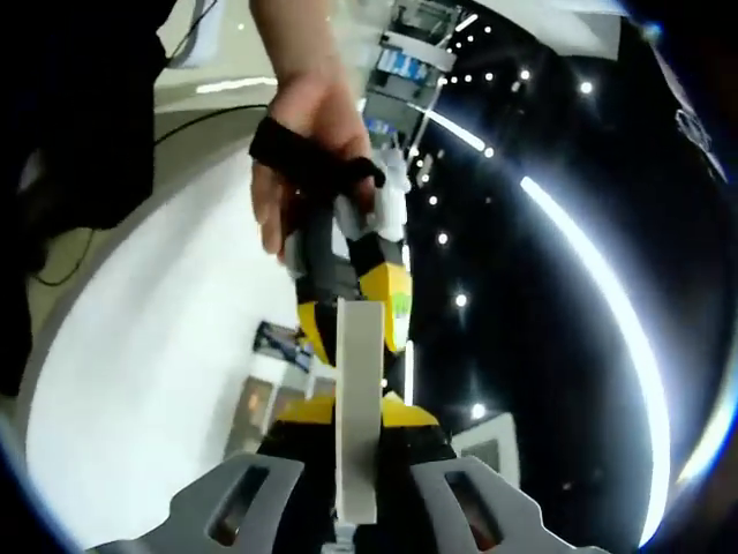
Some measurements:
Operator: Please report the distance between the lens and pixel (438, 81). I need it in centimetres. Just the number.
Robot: 478.5
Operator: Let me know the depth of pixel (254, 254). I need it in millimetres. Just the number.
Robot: 361
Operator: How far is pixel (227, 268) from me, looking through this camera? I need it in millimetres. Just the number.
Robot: 273
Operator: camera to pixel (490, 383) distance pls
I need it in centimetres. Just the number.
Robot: 238.5
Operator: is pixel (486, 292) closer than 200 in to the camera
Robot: Yes.
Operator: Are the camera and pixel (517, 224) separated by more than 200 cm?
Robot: Yes.
